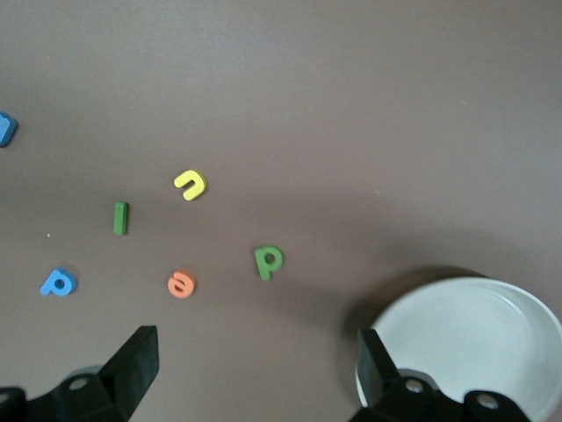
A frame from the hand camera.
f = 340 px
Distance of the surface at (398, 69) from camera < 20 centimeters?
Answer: no
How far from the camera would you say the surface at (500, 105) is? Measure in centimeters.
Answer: 28.8
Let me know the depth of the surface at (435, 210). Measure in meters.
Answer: 0.312
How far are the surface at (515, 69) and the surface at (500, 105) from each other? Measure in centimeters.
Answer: 2.9
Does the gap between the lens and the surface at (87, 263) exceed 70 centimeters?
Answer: no
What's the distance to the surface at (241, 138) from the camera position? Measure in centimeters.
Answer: 30.5
